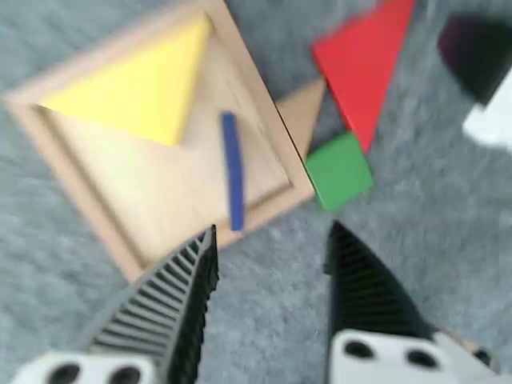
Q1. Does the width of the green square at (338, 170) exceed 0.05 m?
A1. no

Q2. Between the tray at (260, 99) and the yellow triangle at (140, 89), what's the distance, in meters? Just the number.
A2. 0.066

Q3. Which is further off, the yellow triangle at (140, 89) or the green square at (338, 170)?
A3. green square

